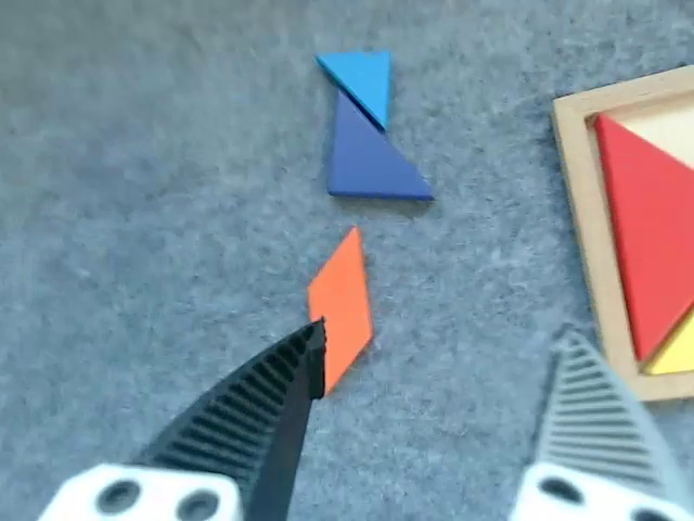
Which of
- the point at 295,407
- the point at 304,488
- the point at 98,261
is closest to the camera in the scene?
the point at 295,407

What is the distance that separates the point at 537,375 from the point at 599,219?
0.065 meters

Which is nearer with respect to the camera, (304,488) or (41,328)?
(304,488)

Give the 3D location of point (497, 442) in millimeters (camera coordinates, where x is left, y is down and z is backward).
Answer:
(-61, 74, -199)

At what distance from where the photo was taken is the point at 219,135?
234mm

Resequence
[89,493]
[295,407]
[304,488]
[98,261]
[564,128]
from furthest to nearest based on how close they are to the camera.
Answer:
[98,261] > [304,488] > [564,128] > [295,407] > [89,493]

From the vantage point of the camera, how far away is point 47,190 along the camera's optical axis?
0.255m

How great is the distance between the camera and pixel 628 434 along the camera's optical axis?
0.269 ft

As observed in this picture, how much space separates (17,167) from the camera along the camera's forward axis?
0.854ft

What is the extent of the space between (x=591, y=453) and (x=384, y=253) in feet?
0.460

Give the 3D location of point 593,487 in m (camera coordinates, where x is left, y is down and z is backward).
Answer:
(-0.036, 0.033, -0.071)

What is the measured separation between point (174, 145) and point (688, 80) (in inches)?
8.69

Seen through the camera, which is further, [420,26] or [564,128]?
[420,26]

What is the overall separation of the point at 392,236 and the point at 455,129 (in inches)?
2.08

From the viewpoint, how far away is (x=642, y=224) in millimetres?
184

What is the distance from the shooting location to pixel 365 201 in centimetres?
21.7

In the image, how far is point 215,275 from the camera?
230 millimetres

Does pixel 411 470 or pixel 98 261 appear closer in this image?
pixel 411 470

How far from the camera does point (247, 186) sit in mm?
229

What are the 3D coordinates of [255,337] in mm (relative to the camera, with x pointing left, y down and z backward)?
(41, 36, -223)

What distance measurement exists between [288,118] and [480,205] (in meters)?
0.096

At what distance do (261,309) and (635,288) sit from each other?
15.3 cm

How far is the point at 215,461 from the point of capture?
0.271ft
